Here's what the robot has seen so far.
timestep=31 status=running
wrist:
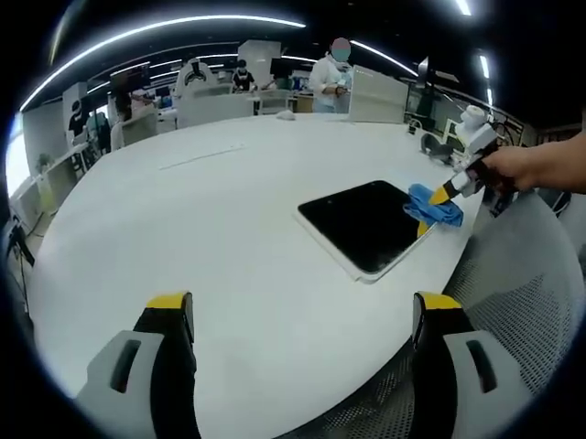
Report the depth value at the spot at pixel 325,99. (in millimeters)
1482 mm.
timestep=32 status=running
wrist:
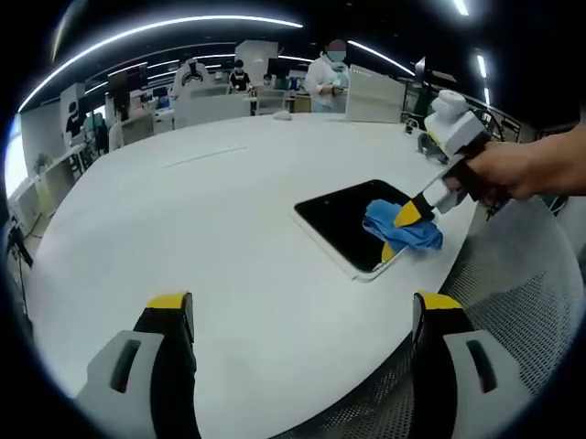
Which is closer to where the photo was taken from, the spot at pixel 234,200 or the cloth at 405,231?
The cloth at 405,231.
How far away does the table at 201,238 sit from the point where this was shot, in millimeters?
251 mm.
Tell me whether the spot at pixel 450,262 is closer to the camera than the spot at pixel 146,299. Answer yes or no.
No.
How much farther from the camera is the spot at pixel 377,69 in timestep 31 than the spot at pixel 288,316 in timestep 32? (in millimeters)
4026 mm.
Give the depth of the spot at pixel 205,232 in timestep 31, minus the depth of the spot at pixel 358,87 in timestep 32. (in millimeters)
-678 mm.
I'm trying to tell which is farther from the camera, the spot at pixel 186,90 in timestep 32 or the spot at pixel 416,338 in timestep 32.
The spot at pixel 186,90 in timestep 32.
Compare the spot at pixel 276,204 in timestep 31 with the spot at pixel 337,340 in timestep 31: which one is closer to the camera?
The spot at pixel 337,340 in timestep 31.
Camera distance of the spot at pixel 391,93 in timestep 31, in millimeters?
1100 mm.
